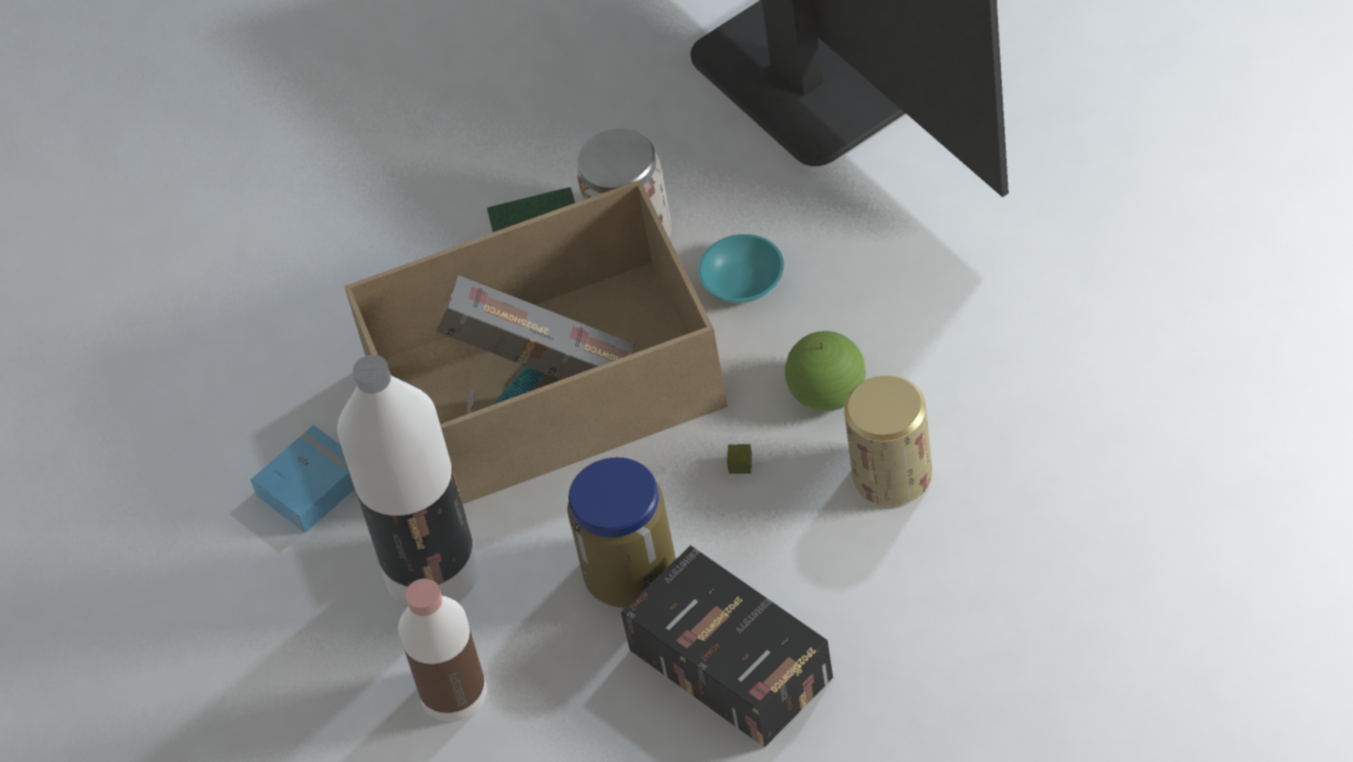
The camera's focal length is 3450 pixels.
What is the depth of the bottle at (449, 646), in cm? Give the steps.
Actual size ≈ 5.9 cm
Opposite edges: (408, 660), (472, 639)
Apparent size = √((472 − 408)² + (660 − 639)²) = 67 px
Distance from the camera = focal length × actual size / apparent size = 3450 × 5.9 / 67 = 303.8 cm
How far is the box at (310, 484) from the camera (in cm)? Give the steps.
Actual size ≈ 7.5 cm
Opposite edges: (282, 452), (332, 508)
Apparent size = √((332 − 282)² + (508 − 452)²) = 75 px
Distance from the camera = focal length × actual size / apparent size = 3450 × 7.5 / 75 = 345.0 cm
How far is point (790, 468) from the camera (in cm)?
321.8
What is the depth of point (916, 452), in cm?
312.3
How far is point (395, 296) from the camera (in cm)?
328.7
